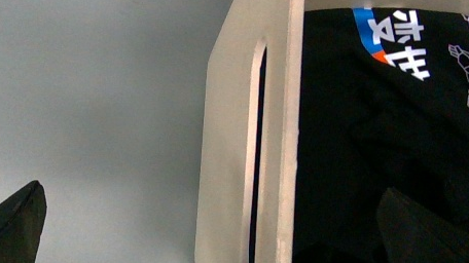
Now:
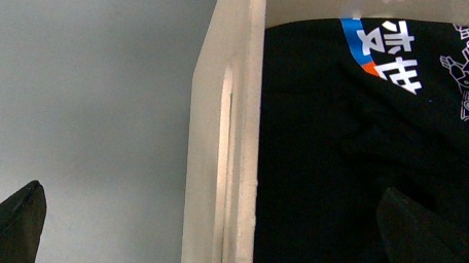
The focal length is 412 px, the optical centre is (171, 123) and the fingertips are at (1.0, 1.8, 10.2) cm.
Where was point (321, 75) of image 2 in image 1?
[333, 63]
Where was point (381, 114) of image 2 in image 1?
[391, 101]
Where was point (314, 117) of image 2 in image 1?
[326, 103]
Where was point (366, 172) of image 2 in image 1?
[376, 157]
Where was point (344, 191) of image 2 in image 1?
[354, 176]
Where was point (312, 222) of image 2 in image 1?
[323, 205]
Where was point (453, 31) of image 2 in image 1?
[461, 20]
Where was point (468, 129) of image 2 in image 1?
out of view
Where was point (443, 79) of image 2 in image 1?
[451, 68]
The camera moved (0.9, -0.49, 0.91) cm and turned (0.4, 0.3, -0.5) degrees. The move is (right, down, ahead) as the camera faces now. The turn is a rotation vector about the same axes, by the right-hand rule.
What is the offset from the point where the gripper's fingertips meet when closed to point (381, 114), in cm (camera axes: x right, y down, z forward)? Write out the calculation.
In image 1: (391, 101)
Lens distortion: small
Corrected for the turn = (391, 101) rotated by (-0.4, -0.3, 0.5) degrees = (388, 106)
Shift in y = 106 - 114 = -8 px, too small to triangulate
Estimated depth: about 25.7 cm
Right of the camera = (x - centre x) * depth / focal length = (381 - 171) * 25.7 / 412 = 13.1 cm
Down from the camera = (y - centre y) * depth / focal length = (114 - 123) * 25.7 / 412 = -0.6 cm
Offset = (right, down, depth) - fingertips = (13.1, -0.6, 25.7) - (1.0, 1.8, 10.2) = (12.1, -2.4, 15.5) cm
Between the fingers? no
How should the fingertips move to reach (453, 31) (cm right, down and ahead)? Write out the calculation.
In image 1: (461, 20)
Lens distortion: small
Corrected for the turn = (461, 20) rotated by (-0.4, -0.3, 0.5) degrees = (458, 26)
Shift in x = 458 - 453 = 5 px, too small to triangulate
Estimated depth: about 25.5 cm
Right of the camera: about 17.7 cm
Down from the camera: about -5.8 cm
Offset = (right, down, depth) - fingertips = (17.7, -5.8, 25.5) - (1.0, 1.8, 10.2) = (16.7, -7.6, 15.3) cm
Between the fingers? no
